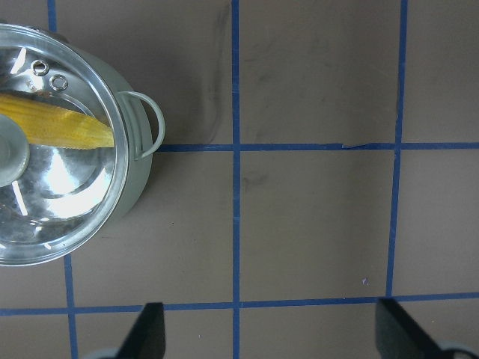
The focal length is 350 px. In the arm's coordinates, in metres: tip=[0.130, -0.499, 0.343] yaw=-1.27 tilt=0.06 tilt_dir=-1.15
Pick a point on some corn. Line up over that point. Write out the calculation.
Corn: pixel (49, 125)
Spot straight below the gripper: (237, 199)
Offset right in the image ≈ -0.211 m
Offset up in the image ≈ 0.102 m
Image right, in the arm's axes = (cos(yaw), sin(yaw)) = (cos(-1.27), sin(-1.27)) = (0.296, -0.955)
Image up, in the arm's axes = (-sin(yaw), cos(yaw)) = (0.955, 0.296)
Move = offset right × image right + offset up × image up = -0.211 × (0.296, -0.955) + 0.102 × (0.955, 0.296) = (0.035, 0.232) m
Goal = tip + move = (0.130, -0.499) + (0.035, 0.232) = (0.165, -0.267) m
Distance to move = √(0.035² + 0.232²) = 0.235 m
Lined up before moving (within 0.02 m)? 0.235 ≥ 0.02, so no
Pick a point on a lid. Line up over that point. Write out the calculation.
Lid: pixel (60, 188)
Spot straight below the gripper: (237, 199)
Offset right in the image ≈ -0.218 m
Offset up in the image ≈ 0.028 m
Image right, in the arm's axes = (cos(yaw), sin(yaw)) = (cos(-1.27), sin(-1.27)) = (0.296, -0.955)
Image up, in the arm's axes = (-sin(yaw), cos(yaw)) = (0.955, 0.296)
Move = offset right × image right + offset up × image up = -0.218 × (0.296, -0.955) + 0.028 × (0.955, 0.296) = (-0.038, 0.216) m
Goal = tip + move = (0.130, -0.499) + (-0.038, 0.216) = (0.092, -0.283) m
Distance to move = √((-0.038)² + 0.216²) = 0.219 m
Lined up before moving (within 0.02 m)? 0.219 ≥ 0.02, so no
